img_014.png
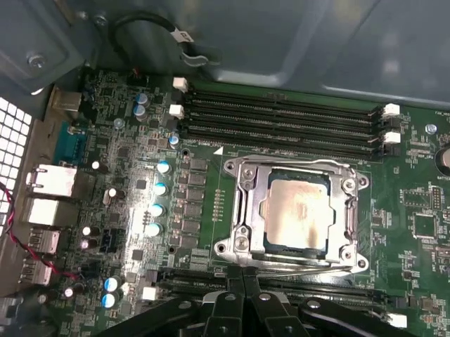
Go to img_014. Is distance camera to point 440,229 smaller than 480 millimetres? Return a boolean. true
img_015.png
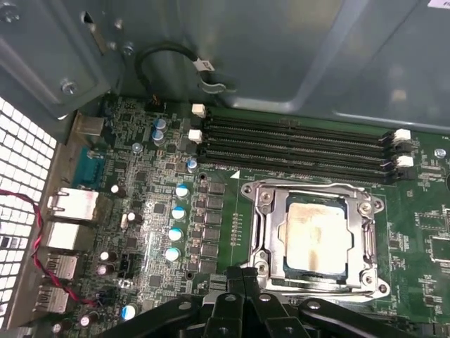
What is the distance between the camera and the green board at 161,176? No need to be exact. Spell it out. one hundred ninety-six millimetres
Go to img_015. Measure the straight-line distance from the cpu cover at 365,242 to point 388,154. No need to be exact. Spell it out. sixty-seven millimetres
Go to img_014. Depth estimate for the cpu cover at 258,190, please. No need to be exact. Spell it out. one hundred eighty-six millimetres
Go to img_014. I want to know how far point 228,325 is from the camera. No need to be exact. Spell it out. eighty-six millimetres
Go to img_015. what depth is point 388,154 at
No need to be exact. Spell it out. two hundred one millimetres
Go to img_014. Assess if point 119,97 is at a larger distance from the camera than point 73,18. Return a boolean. true
